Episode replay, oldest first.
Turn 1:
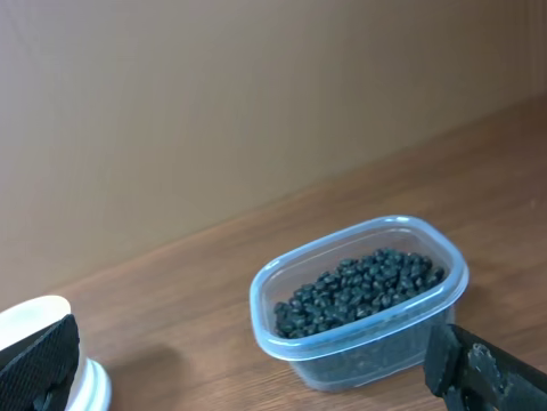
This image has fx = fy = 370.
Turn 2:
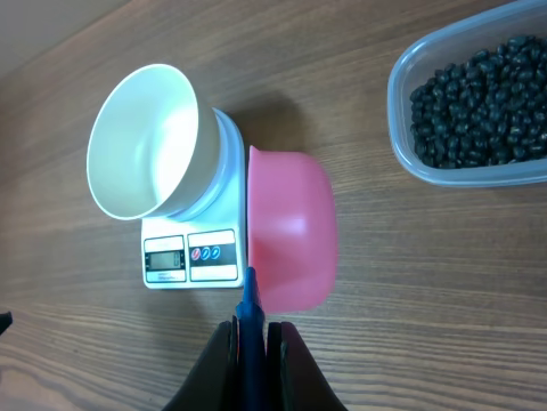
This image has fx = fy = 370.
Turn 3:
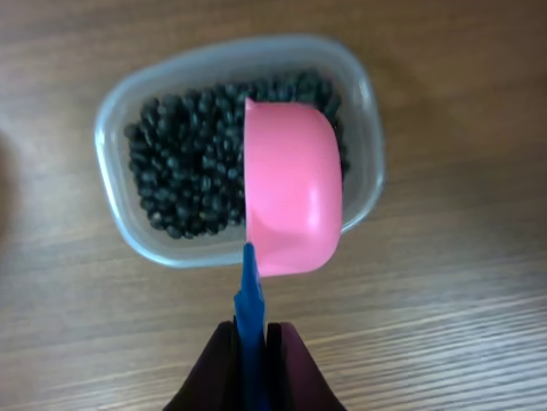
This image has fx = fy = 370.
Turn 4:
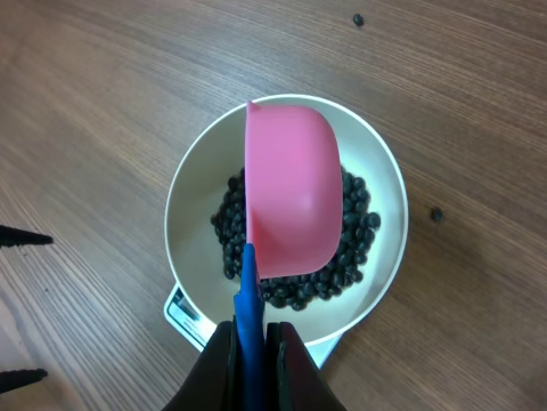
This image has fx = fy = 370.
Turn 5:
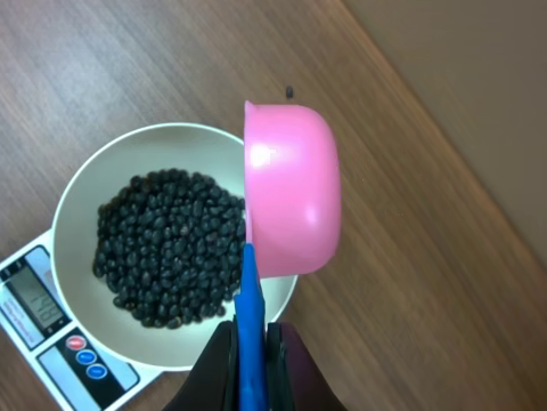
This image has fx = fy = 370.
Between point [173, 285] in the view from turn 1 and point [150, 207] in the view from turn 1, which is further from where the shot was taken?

point [150, 207] in the view from turn 1

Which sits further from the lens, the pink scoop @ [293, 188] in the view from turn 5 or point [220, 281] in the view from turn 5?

point [220, 281] in the view from turn 5

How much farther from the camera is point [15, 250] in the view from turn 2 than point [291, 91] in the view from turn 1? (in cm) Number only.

9.2

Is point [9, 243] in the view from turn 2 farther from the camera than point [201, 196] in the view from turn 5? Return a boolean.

True

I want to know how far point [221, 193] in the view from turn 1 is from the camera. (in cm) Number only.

62.4

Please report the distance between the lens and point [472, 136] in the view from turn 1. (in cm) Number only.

58.6

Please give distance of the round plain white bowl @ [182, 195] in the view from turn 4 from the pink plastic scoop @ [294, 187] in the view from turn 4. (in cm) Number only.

17.3

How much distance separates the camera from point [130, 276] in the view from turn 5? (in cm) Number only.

27.7

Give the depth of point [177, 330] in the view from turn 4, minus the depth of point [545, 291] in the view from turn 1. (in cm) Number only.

6.8

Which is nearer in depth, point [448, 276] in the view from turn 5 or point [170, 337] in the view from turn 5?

point [170, 337] in the view from turn 5

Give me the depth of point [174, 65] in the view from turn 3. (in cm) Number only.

20.3

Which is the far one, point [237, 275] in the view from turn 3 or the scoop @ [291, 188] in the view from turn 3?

point [237, 275] in the view from turn 3

